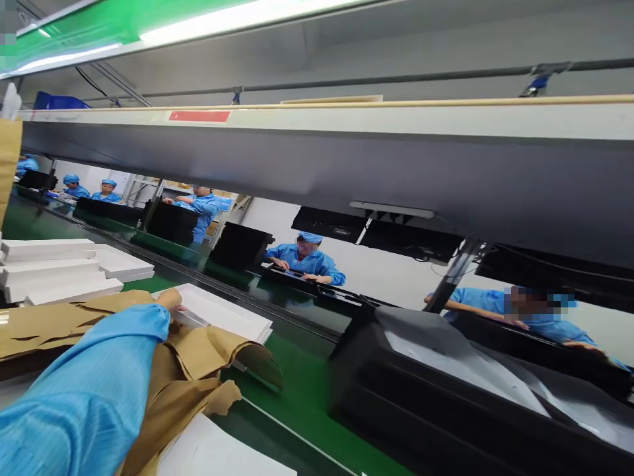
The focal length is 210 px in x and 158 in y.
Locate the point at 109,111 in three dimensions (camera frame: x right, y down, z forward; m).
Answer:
(-0.555, -0.485, 0.398)

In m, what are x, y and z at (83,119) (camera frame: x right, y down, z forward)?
(-0.684, -0.498, 0.405)

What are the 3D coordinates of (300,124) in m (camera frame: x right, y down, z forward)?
(-0.030, -0.295, 0.416)

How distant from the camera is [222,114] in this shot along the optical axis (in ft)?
1.272

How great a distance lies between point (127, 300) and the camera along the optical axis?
33.8 cm

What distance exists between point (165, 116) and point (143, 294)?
1.926ft

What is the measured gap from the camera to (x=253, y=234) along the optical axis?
1405 millimetres

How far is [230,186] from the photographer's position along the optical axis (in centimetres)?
137.0

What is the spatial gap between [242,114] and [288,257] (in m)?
1.363

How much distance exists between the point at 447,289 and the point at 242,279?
1144 mm

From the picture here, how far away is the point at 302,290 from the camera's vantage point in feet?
4.554

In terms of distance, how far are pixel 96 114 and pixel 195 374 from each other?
900mm

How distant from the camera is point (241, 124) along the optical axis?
15.36 inches

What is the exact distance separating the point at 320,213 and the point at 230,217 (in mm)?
1481

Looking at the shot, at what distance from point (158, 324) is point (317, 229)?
42.46 inches

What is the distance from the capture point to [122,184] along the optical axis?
113.26 inches

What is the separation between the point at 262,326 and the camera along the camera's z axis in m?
0.543

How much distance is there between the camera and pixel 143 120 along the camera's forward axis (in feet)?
1.297
